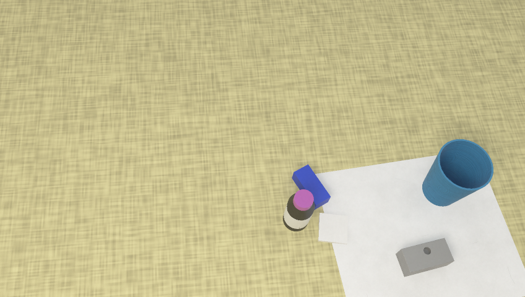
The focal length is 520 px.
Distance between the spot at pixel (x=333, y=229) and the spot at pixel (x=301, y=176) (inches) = 4.0 inches
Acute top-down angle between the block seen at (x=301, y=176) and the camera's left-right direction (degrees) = 58 deg
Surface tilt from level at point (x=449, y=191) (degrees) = 83 deg
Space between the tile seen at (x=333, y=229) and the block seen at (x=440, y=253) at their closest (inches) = 3.2 inches
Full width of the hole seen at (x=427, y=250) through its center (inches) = 0.5 inches
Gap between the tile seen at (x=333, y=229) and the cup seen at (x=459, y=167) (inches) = 5.7 inches
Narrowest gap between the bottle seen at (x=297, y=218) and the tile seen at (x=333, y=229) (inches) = 0.7 inches
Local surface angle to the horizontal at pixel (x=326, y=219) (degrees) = 0 deg
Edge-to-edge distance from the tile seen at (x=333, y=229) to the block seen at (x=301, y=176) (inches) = 0.4 inches
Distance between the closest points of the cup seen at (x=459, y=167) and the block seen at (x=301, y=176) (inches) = 6.6 inches
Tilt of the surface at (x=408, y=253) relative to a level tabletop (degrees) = 0 deg
